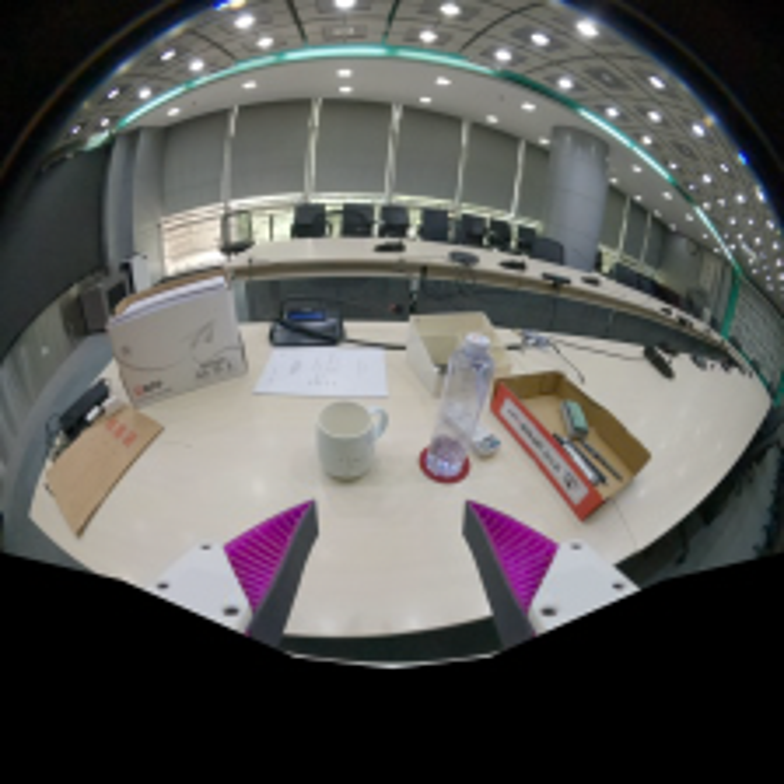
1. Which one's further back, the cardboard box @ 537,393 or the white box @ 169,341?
The more distant is the cardboard box.
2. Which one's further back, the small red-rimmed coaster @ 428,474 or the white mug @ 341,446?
The more distant is the small red-rimmed coaster.
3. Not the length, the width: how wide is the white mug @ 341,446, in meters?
Probably around 0.084m.
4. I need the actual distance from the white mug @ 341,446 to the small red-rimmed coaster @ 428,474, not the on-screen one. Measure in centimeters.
That's roughly 16.4cm.
